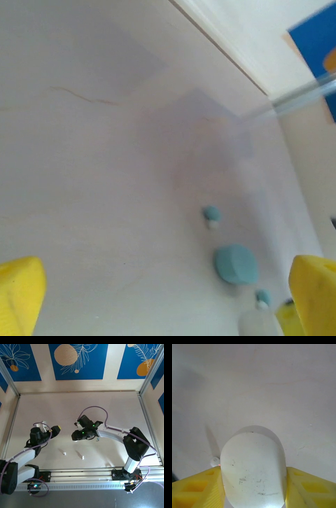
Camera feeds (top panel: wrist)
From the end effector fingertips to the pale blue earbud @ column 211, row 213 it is 236 millimeters.
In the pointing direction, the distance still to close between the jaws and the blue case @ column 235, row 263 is 153 millimeters.
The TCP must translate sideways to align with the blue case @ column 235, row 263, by 76 millimeters right.
